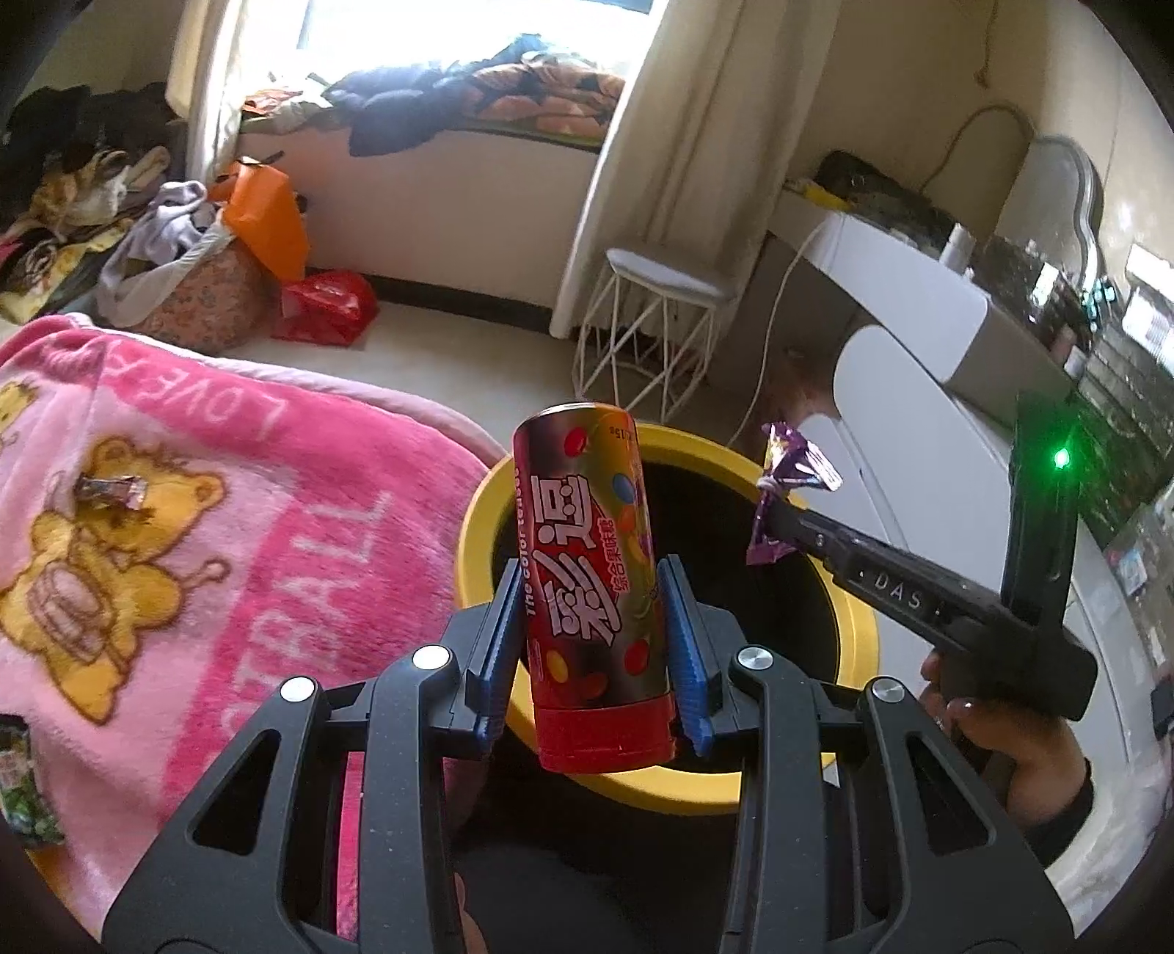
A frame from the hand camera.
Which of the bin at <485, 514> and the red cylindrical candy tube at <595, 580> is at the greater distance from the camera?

That would be the bin.

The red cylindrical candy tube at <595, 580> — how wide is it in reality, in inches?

Looks like 1.2 in.

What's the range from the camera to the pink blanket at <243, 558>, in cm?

The pink blanket at <243, 558> sits about 19.6 cm away.

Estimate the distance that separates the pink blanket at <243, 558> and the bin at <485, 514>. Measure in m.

Somewhere around 0.147 m.

